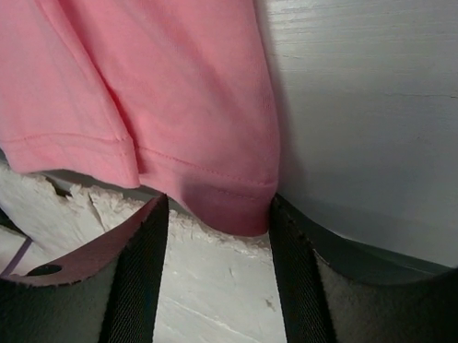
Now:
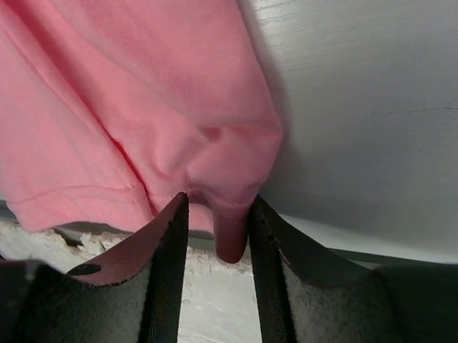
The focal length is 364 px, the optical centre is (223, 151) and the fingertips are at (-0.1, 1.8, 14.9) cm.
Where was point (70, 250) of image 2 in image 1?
[58, 199]
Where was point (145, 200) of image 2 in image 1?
[132, 154]
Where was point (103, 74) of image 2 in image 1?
[107, 22]
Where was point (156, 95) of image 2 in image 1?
[160, 52]
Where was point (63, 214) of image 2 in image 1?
[51, 160]
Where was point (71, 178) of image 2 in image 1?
[63, 125]
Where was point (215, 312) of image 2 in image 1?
[191, 279]
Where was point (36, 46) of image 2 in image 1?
out of view
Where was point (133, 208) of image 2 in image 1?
[119, 161]
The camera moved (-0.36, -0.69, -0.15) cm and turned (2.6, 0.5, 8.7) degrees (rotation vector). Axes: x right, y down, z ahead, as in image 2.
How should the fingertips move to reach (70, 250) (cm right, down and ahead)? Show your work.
Same point in image 1: (58, 199)
Lens distortion: small
With the camera's turn undone = (58, 199) rotated by (-2.6, -0.5, -8.7) degrees = (63, 241)
Shift in y = 241 − 250 = -9 px, too small to triangulate
Depth ≈ 24.4 cm
Right of the camera = (x − centre x) × depth ÷ focal length = (70 − 223) × 24.4 ÷ 364 = -10.3 cm
Down from the camera = (y − centre y) × depth ÷ focal length = (250 − 151) × 24.4 ÷ 364 = 6.6 cm
From the fingertips = (right, down, depth) − fingertips = (-10.3, 6.6, 24.4) − (-0.1, 1.8, 14.9) = (-10.2, 4.8, 9.5) cm
Between the fingers? no
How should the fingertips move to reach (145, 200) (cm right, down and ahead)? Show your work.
Same point in image 1: (132, 154)
Lens distortion: small
With the camera's turn undone = (132, 154) rotated by (-2.6, -0.5, -8.7) degrees = (131, 185)
Shift in y = 185 − 200 = -15 px
Pixels from centre = 185 − 151 = 34 px
Depth = (focal length × move down − pixels from centre × move ahead) ÷ shift = (364 × (-0.69) − 34 × (-0.15)) ÷ (-15) = (-251.16 − (-5.1)) ÷ (-15) = -246.06 ÷ (-15) = 16.4 cm
Right of the camera = (x − centre x) × depth ÷ focal length = (145 − 223) × 16.4 ÷ 364 = -3.5 cm
Down from the camera = (y − centre y) × depth ÷ focal length = (200 − 151) × 16.4 ÷ 364 = 2.2 cm
From the fingertips = (right, down, depth) − fingertips = (-3.5, 2.2, 16.4) − (-0.1, 1.8, 14.9) = (-3.4, 0.4, 1.5) cm
Between the fingers? maybe
